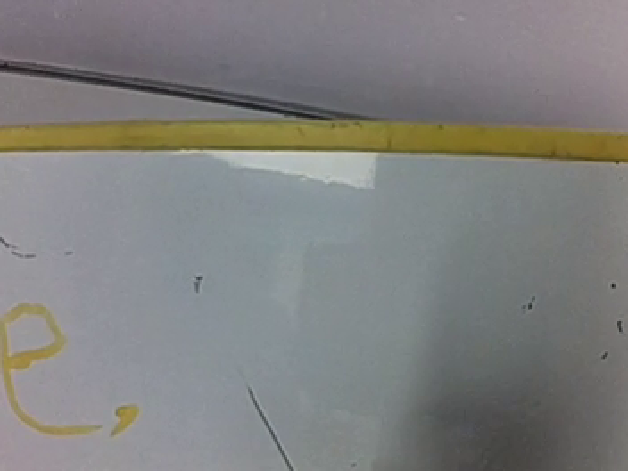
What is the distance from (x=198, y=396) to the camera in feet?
0.439

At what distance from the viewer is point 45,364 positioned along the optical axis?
141 millimetres

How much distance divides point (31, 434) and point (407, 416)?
0.099 metres

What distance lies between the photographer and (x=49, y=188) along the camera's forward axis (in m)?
0.130

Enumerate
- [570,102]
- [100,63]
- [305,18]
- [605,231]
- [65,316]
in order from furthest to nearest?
[100,63] > [305,18] > [570,102] > [65,316] > [605,231]

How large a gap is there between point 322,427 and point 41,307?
0.234 feet

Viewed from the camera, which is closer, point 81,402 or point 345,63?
point 81,402

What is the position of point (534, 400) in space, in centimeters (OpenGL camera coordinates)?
(4.6, -3.5, -12.0)

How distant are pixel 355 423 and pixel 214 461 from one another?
0.118ft

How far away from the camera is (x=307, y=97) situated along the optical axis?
55.2 cm

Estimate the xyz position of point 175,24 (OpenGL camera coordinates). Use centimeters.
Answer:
(-13.7, 20.4, -56.6)

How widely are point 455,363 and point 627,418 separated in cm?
4.1

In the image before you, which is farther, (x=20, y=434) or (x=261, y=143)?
(x=20, y=434)

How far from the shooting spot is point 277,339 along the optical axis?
5.01 inches

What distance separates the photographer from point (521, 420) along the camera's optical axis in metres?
0.121

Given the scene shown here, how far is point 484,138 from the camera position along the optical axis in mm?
111

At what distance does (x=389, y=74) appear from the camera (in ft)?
1.629
